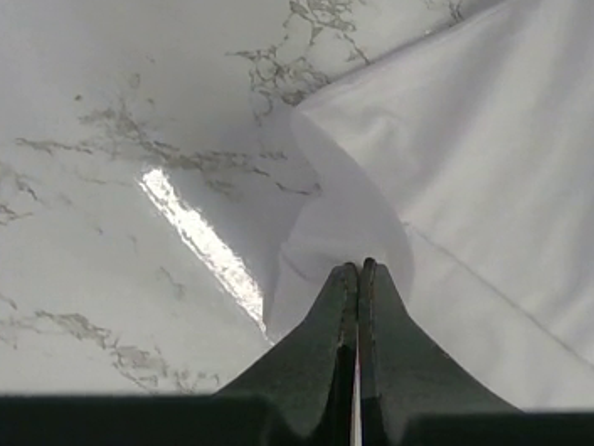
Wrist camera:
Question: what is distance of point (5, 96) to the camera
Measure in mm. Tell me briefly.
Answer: 298 millimeters, roughly.

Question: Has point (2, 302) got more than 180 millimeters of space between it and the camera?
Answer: yep

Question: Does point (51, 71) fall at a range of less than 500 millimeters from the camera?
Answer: yep

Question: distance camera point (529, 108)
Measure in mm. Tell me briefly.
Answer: The camera is 331 millimeters from point (529, 108).

